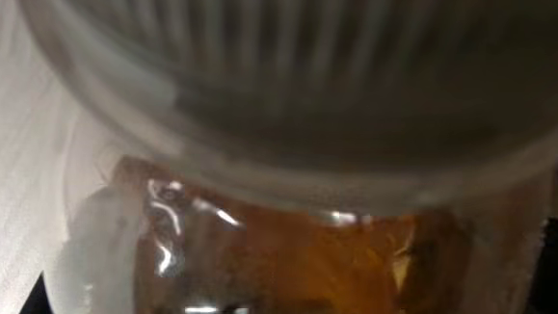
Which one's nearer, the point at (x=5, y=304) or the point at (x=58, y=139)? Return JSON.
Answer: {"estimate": "point at (x=5, y=304)"}
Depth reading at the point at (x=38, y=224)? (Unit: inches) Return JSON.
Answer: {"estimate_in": 10.0}
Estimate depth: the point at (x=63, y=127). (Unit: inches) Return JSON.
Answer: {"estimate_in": 11.0}
